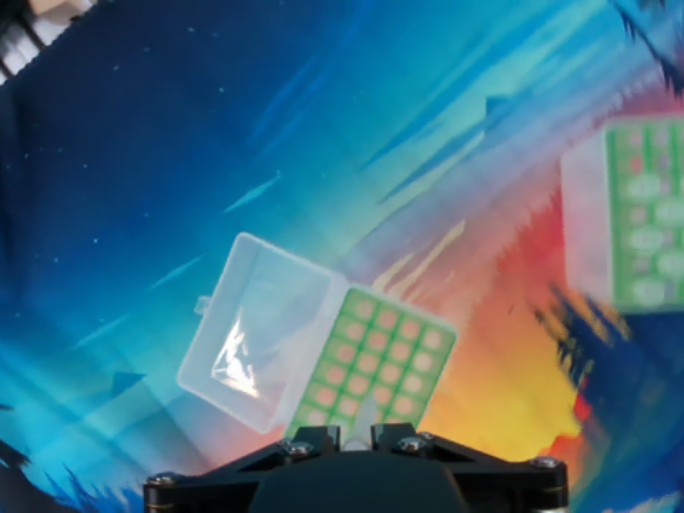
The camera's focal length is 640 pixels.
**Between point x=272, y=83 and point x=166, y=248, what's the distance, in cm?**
They're about 17.9 cm apart.

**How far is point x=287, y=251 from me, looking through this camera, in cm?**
About 59.0 cm from the camera.

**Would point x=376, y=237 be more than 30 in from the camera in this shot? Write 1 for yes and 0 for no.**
0

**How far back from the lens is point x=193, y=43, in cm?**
Around 58.8 cm.

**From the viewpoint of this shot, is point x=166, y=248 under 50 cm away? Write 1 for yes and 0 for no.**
0

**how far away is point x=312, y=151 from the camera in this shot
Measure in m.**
0.584 m.

